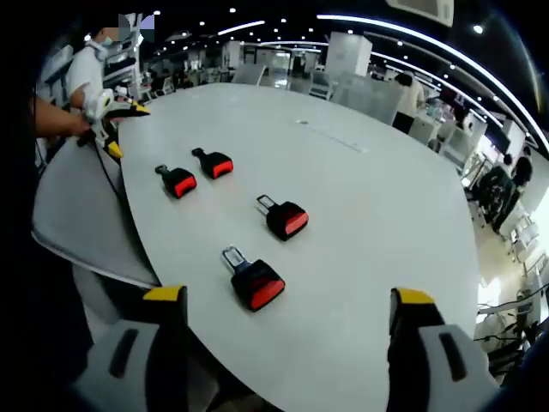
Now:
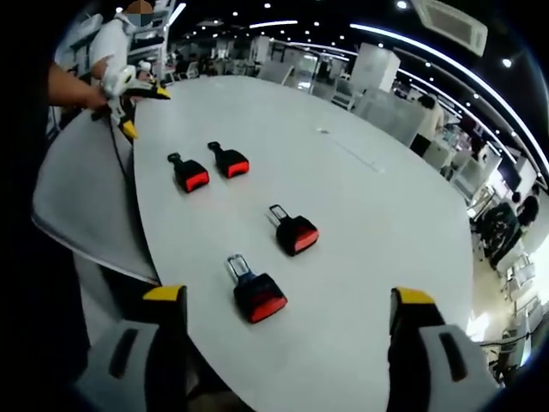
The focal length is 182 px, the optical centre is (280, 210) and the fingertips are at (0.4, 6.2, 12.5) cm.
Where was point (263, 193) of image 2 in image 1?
[249, 186]
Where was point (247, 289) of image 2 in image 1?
[244, 277]
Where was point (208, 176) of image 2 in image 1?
[194, 180]
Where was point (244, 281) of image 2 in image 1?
[240, 271]
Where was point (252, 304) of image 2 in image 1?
[250, 290]
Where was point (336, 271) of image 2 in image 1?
[330, 251]
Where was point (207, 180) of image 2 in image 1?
[194, 184]
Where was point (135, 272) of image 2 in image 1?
[135, 279]
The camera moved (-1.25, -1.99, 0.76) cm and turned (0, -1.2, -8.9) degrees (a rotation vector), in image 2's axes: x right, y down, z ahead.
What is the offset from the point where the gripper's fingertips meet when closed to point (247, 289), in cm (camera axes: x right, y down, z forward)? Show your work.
Same point in image 1: (244, 277)
Lens distortion: too large to triangulate
Depth ~ 18.8 cm
Right of the camera ~ -3.6 cm
Down from the camera ~ 8.8 cm
Offset = (right, down, depth) - fingertips = (-3.6, 8.8, 18.8) - (0.4, 6.2, 12.5) = (-4.0, 2.6, 6.3) cm
If I closed now, would that point be between the fingertips? no
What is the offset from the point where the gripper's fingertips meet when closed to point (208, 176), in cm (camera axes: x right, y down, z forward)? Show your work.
Same point in image 1: (194, 180)
Lens distortion: small
Corrected for the turn = (194, 180) rotated by (0, 1.2, 8.9) degrees = (204, 168)
Parallax in y = 168 - 176 = -8 px, too small to triangulate
Depth ~ 30.4 cm
Right of the camera ~ -12.9 cm
Down from the camera ~ -6.2 cm
Offset = (right, down, depth) - fingertips = (-12.9, -6.2, 30.4) - (0.4, 6.2, 12.5) = (-13.3, -12.4, 17.9) cm
If I closed now, would that point be between the fingertips? no
